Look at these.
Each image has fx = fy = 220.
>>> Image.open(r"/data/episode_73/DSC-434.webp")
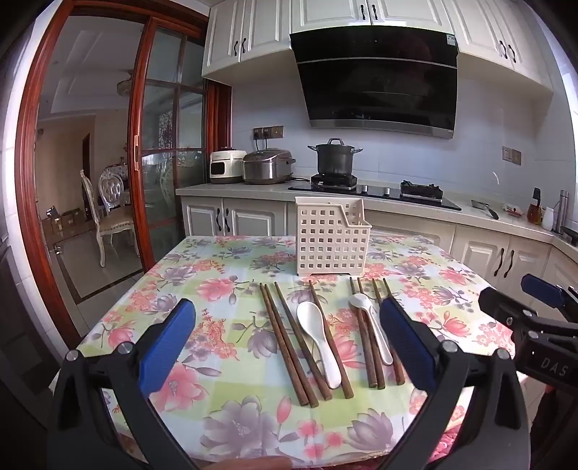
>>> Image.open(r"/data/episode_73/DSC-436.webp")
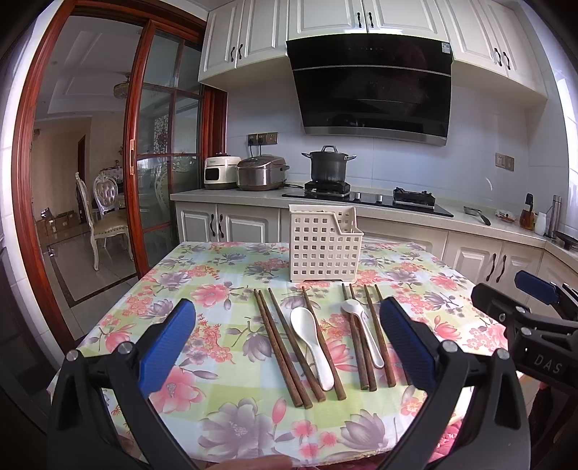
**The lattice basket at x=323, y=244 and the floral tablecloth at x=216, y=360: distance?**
28.6 centimetres

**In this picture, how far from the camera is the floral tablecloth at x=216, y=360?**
24.8 centimetres

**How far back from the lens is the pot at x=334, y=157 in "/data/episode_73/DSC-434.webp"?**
105.2 centimetres

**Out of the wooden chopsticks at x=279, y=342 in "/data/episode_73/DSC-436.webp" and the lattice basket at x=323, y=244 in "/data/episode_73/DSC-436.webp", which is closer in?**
the wooden chopsticks

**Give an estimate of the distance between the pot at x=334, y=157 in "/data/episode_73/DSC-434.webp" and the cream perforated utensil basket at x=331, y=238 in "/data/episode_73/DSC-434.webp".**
76.4 centimetres

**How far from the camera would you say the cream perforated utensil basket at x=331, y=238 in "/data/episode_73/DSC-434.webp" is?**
42.2 centimetres

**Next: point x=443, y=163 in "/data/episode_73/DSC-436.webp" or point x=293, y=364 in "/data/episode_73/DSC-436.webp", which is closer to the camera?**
point x=293, y=364 in "/data/episode_73/DSC-436.webp"

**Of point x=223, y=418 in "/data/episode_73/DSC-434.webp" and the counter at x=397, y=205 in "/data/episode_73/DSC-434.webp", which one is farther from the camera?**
the counter at x=397, y=205 in "/data/episode_73/DSC-434.webp"

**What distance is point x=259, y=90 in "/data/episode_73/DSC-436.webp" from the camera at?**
145.5 centimetres

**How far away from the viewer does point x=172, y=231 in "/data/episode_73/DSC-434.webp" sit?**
152.5 centimetres

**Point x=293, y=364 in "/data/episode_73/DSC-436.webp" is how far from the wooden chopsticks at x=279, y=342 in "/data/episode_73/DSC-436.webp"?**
4.2 centimetres

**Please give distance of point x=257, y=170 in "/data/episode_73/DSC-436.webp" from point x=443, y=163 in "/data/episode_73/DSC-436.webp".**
117.3 centimetres

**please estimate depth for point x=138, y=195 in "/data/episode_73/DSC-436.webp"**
115.6 centimetres

